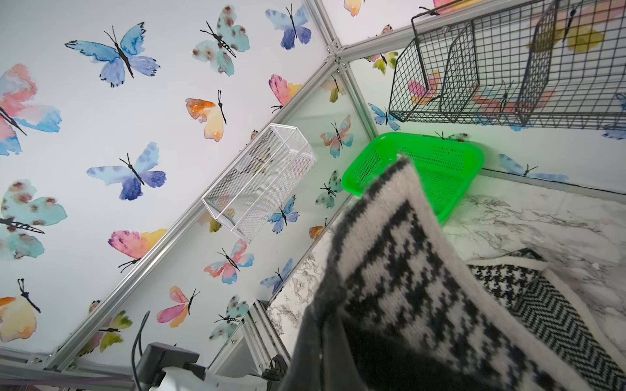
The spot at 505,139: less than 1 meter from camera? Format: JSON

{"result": true}

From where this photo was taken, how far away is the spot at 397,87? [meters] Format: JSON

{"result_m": 0.64}

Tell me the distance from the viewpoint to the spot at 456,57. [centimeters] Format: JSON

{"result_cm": 46}

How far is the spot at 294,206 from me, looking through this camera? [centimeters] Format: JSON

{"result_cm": 79}

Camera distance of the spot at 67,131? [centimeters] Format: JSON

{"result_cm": 44}

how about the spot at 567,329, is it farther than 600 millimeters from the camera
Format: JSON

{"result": false}

